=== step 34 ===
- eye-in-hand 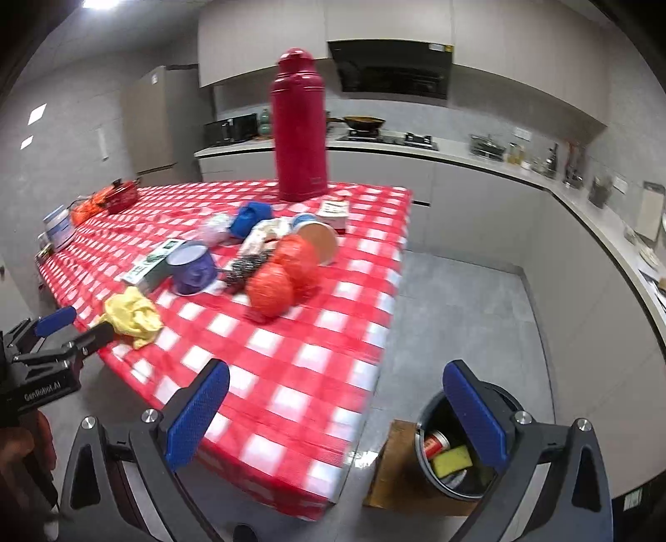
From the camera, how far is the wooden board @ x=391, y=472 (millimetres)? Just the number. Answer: 490
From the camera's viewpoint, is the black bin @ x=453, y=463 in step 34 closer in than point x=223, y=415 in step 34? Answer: No.
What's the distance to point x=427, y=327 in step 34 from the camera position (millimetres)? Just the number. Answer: 1376
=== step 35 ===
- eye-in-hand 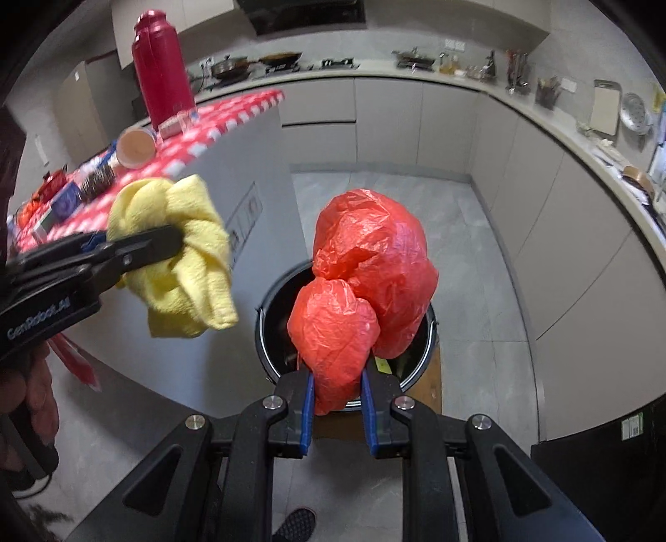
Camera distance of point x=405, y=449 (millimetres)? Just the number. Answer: 62
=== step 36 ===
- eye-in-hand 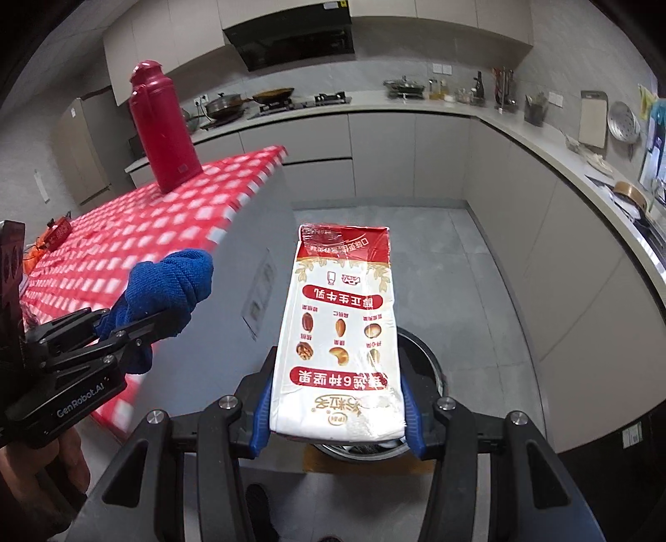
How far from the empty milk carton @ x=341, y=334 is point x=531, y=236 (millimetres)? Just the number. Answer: 1249
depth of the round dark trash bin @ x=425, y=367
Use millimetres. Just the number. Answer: 394
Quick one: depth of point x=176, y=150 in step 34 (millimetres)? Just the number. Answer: 1798
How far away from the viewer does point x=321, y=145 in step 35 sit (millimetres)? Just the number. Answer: 1655
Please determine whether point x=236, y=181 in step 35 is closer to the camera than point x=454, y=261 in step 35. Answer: Yes.
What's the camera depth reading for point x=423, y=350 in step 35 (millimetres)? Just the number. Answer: 307
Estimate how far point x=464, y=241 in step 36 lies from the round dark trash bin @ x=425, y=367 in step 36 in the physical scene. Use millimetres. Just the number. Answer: 1421
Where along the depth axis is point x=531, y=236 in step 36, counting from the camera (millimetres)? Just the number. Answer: 916
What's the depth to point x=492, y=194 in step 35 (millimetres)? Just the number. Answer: 1280
